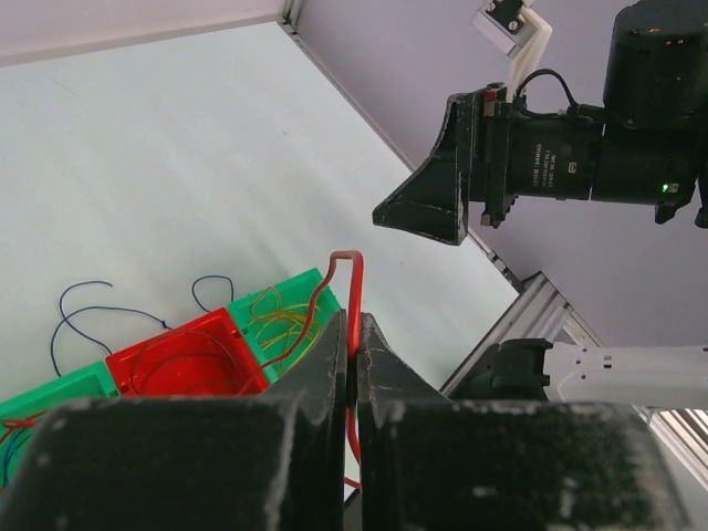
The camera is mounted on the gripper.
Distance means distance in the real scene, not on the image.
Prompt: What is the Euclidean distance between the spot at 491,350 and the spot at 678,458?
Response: 38.0 centimeters

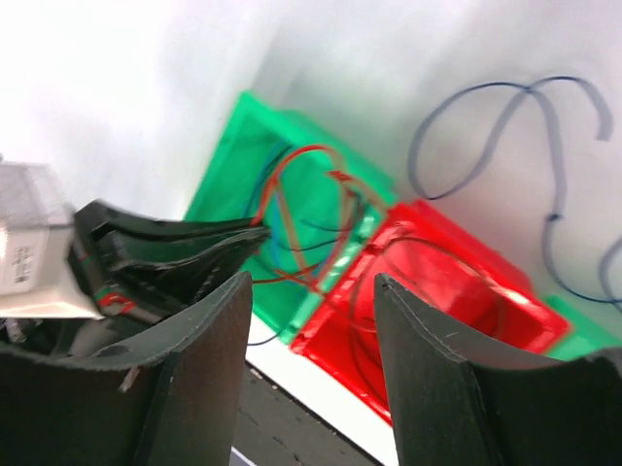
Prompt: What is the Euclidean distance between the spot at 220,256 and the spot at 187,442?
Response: 19.3 centimeters

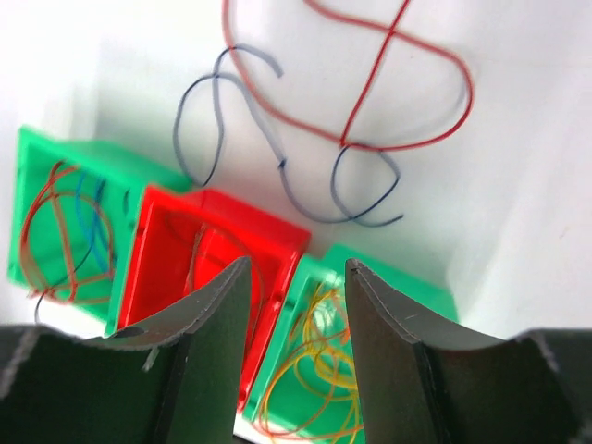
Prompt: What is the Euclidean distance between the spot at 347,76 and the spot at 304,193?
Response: 9.7 centimeters

